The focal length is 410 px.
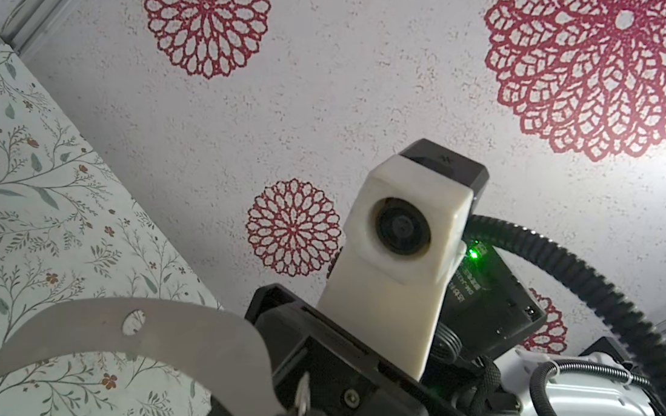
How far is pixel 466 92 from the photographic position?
66.1 centimetres

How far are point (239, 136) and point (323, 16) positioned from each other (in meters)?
0.228

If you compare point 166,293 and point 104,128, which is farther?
point 104,128

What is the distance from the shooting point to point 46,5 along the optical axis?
2.031 feet

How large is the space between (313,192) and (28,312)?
0.438m

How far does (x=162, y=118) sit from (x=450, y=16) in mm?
493

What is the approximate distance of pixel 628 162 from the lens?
68.2cm

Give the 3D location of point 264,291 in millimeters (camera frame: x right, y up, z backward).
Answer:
(-33, -37, -190)

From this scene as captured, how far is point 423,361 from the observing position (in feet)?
0.560

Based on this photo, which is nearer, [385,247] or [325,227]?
[385,247]

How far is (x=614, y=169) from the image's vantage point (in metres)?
0.686

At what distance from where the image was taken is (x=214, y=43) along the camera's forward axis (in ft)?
2.138

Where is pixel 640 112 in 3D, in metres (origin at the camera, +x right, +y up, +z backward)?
(0.462, 0.137, -0.661)

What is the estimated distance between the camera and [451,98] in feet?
2.179

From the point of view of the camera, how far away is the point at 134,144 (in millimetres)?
696

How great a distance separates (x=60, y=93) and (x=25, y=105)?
136 mm

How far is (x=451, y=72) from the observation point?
0.654 meters

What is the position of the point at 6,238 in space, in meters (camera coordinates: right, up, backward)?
(-0.356, -0.031, -0.416)

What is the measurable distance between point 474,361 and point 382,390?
9.3cm

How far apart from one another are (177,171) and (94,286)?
0.892ft

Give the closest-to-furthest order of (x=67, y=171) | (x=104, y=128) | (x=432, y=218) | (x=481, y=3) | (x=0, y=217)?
(x=432, y=218)
(x=0, y=217)
(x=67, y=171)
(x=481, y=3)
(x=104, y=128)

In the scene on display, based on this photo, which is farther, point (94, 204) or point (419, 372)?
point (94, 204)

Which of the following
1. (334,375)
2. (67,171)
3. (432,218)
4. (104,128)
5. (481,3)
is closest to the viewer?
(432,218)
